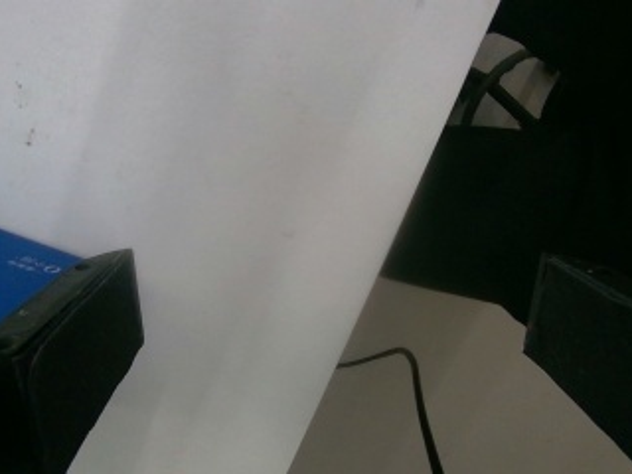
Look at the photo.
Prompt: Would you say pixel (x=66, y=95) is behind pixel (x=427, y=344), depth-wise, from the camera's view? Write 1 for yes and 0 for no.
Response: 0

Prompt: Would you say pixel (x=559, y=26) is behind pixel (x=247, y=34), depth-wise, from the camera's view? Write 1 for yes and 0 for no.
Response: 1

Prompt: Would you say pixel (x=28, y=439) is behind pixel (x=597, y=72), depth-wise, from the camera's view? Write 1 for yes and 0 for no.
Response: 0

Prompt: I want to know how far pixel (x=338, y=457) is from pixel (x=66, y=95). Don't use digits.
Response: forty-one inches

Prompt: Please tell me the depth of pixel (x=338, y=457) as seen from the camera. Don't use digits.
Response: forty-one inches

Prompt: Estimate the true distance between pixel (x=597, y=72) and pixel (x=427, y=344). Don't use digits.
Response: twenty-eight inches

